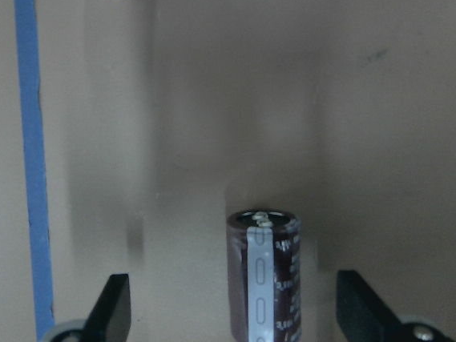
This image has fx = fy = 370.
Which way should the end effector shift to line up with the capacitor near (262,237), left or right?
right
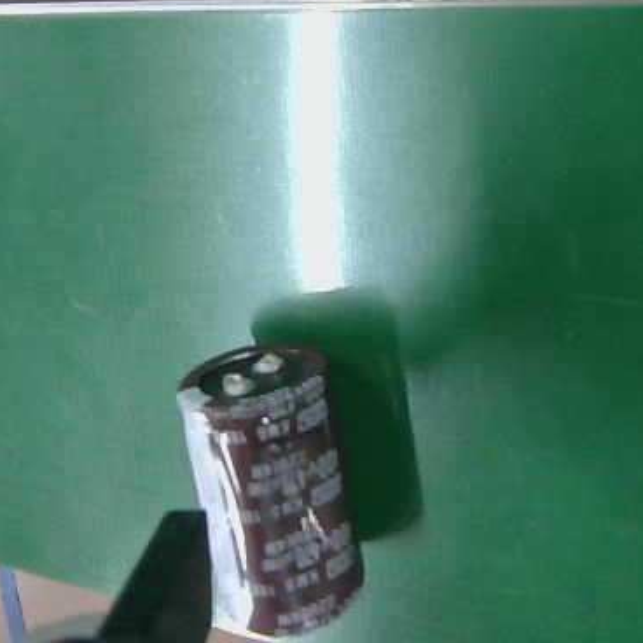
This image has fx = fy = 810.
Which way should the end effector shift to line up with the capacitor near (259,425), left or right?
left
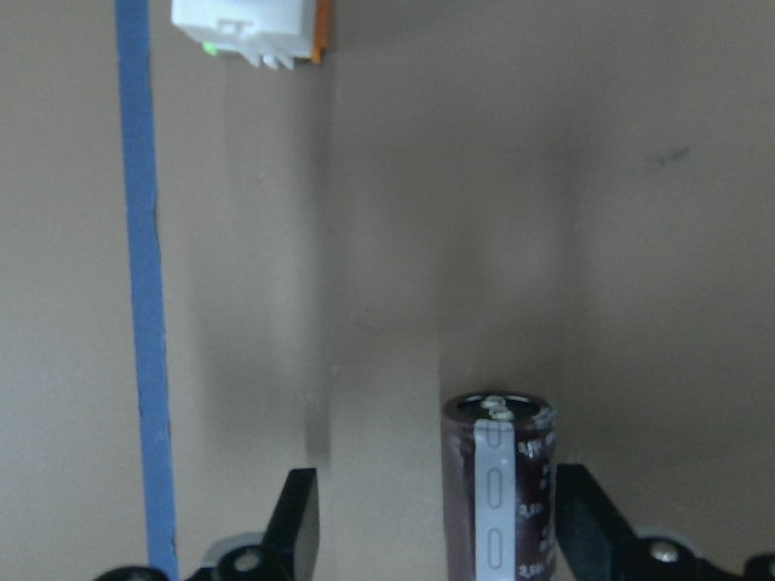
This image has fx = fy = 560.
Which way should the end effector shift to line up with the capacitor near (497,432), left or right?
right
